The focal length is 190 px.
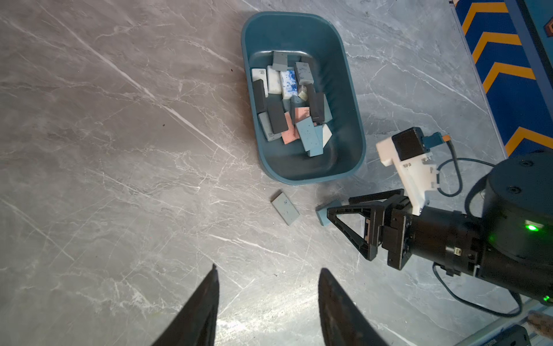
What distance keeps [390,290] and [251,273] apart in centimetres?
24.5

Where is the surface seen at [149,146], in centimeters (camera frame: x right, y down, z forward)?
(-17.6, -3.2, 28.2)

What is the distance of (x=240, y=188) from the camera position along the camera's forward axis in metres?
0.302

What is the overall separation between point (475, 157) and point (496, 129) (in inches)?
4.48

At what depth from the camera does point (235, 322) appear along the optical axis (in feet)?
0.892

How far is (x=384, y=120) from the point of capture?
38.8 centimetres

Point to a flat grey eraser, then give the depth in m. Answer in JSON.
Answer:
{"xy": [285, 208], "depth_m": 0.303}

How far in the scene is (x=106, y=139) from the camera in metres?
0.271

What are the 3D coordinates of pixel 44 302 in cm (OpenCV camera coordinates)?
(-26.9, 14.8, 23.0)

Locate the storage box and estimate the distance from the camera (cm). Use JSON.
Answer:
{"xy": [299, 33], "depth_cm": 32.6}

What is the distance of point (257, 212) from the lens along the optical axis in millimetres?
302

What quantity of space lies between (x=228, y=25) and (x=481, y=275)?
0.460 metres

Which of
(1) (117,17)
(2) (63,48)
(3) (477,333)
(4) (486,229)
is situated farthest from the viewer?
(3) (477,333)

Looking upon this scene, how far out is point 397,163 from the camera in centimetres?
23.2

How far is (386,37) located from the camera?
0.426 meters

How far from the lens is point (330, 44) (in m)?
0.325

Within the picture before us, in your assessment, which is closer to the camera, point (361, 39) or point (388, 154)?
point (388, 154)

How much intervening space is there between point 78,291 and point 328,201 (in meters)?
0.361

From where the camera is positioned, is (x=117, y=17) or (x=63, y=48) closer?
(x=63, y=48)
